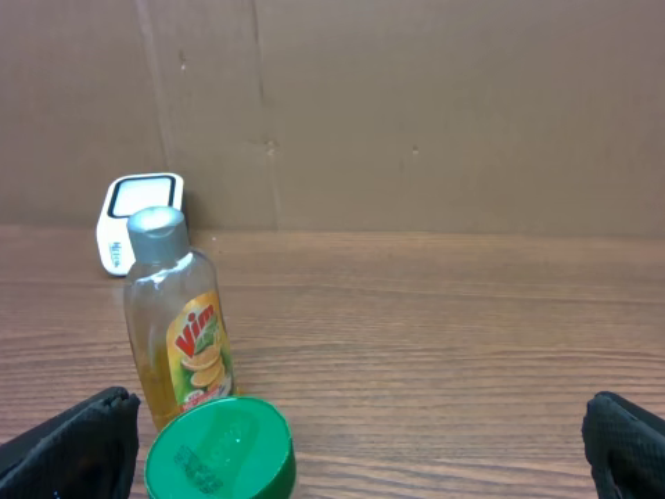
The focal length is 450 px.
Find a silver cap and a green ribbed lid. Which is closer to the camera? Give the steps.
Silver cap: at (157, 223), depth: about 25.2 cm
Green ribbed lid: at (222, 452), depth: about 20.7 cm
Depths: 20.7 < 25.2
Closer to the camera: green ribbed lid
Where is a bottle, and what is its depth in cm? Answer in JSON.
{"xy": [172, 298], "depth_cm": 26.2}
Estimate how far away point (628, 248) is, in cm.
58.3
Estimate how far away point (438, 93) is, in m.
0.550
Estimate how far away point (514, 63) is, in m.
0.527
